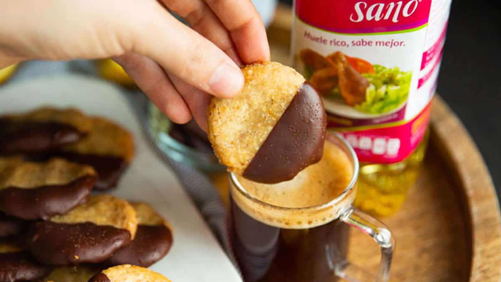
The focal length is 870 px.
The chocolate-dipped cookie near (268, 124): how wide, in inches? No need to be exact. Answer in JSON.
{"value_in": 2}
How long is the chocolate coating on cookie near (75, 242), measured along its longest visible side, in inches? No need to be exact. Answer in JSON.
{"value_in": 2}
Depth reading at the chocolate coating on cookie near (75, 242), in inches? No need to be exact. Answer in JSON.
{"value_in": 17}
